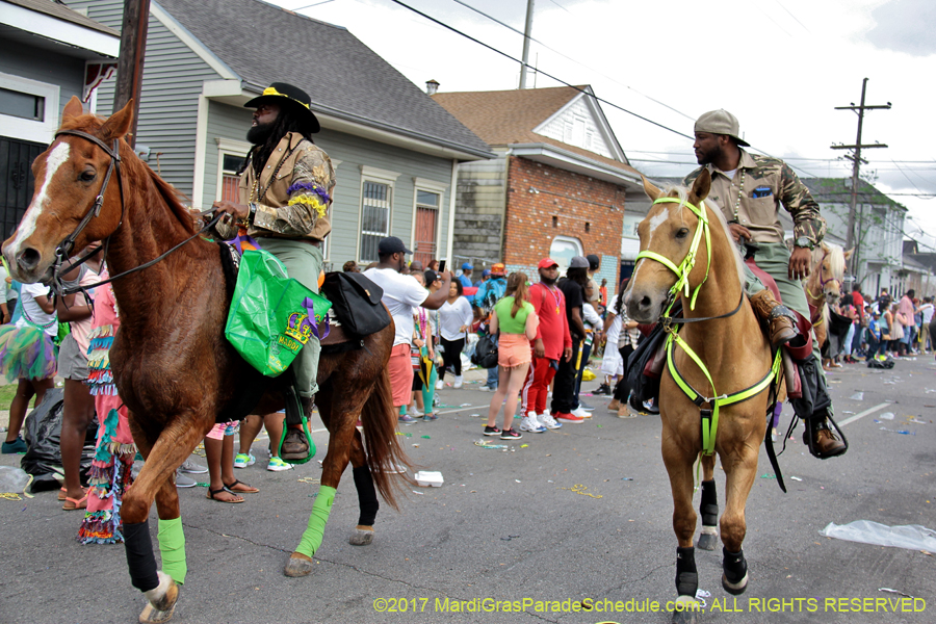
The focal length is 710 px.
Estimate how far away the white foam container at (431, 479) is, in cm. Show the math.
Endpoints: (414, 478), (443, 479)
Actual size: about 27.4 cm
Apparent size = sqrt((443 - 414)^2 + (479 - 478)^2) = 29 px
Distance from the camera = focal length * actual size / apparent size = 710 * 27.4 / 29 = 670.8 cm
